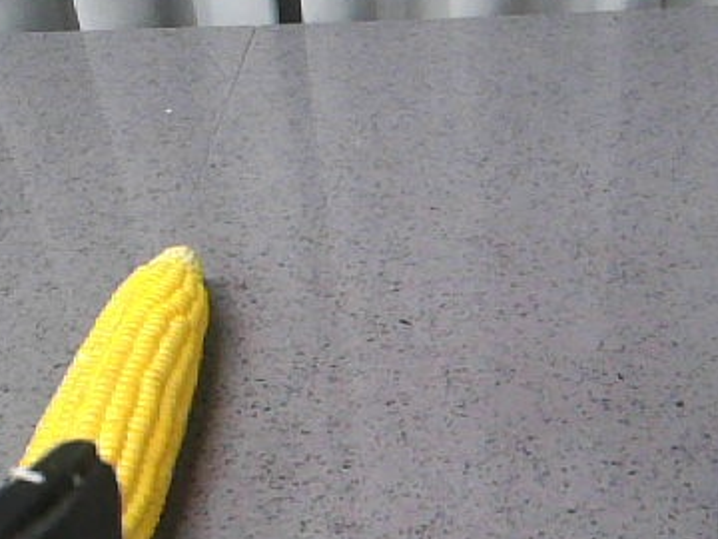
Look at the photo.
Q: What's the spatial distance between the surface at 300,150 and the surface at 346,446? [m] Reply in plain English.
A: It comes to 0.242m.
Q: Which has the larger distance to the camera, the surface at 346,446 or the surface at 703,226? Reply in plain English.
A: Probably the surface at 703,226.
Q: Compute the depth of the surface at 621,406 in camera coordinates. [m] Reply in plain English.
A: About 0.398m from the camera.
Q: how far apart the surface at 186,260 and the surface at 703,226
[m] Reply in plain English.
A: Roughly 0.258m in a straight line.
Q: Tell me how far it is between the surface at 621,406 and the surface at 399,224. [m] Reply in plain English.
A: It's about 0.167m.
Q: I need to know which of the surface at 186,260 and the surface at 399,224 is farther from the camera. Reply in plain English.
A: That would be the surface at 399,224.
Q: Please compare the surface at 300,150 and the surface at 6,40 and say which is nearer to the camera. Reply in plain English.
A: It's the surface at 300,150.
